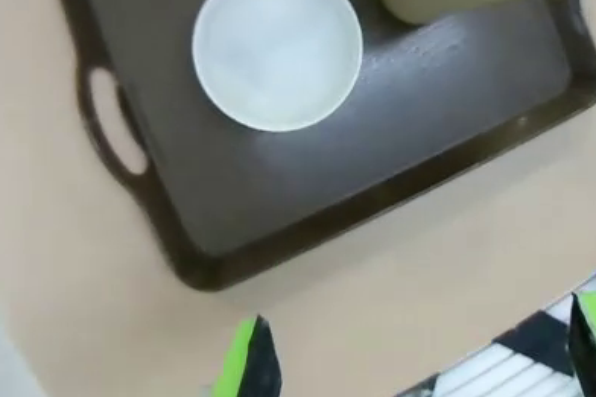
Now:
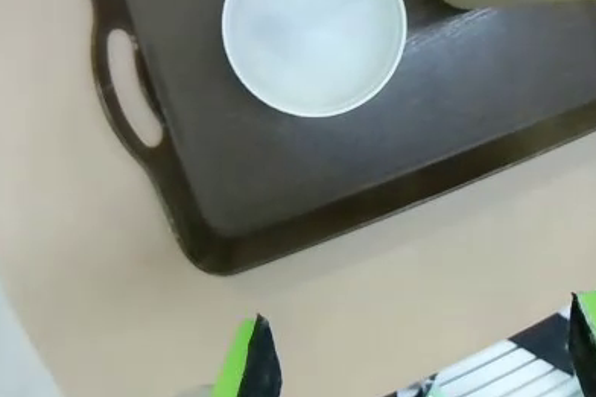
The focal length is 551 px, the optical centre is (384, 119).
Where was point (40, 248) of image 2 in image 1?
[39, 277]
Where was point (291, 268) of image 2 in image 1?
[277, 280]
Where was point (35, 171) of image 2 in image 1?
[31, 203]
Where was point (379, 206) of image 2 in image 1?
[355, 213]
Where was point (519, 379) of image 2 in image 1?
[520, 385]
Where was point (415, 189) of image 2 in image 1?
[388, 194]
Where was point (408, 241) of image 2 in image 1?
[387, 246]
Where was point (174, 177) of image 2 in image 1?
[160, 200]
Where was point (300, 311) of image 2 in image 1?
[290, 321]
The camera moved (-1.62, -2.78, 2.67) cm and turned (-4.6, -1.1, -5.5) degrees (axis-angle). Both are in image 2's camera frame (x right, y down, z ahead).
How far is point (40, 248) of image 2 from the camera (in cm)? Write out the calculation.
Same point in image 1: (39, 277)
Lens distortion: too large to triangulate
Estimated depth ≈ 34.1 cm
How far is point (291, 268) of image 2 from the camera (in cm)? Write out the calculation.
Same point in image 1: (277, 280)
Lens distortion: too large to triangulate
Estimated depth ≈ 40.5 cm
